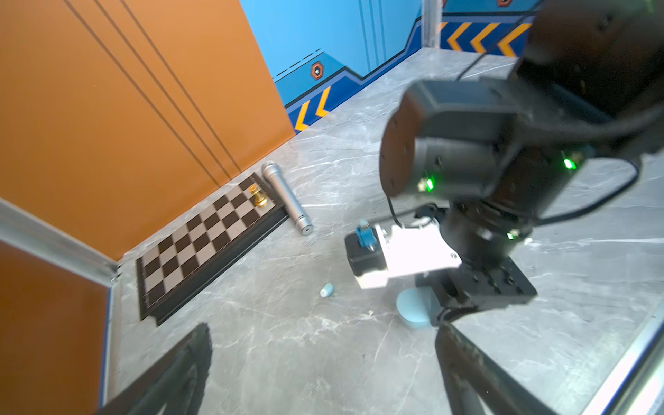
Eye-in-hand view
The actual distance between the point at (x=109, y=226) and the point at (x=357, y=318) is close to 24.9 inches.
Looking at the point at (x=551, y=240) and the point at (x=109, y=226), what sits nearer the lens is the point at (x=551, y=240).
Out of the point at (x=94, y=143) and the point at (x=377, y=342), the one further from the camera is the point at (x=94, y=143).
The camera is separated from the point at (x=336, y=169) by 22.0 inches.
The point at (x=493, y=114) appears at a camera distance of 4.8 inches.
The camera is separated from the point at (x=357, y=318) by 13.5 inches.
Going straight from the point at (x=377, y=342) to the point at (x=551, y=240) covers 11.1 inches.
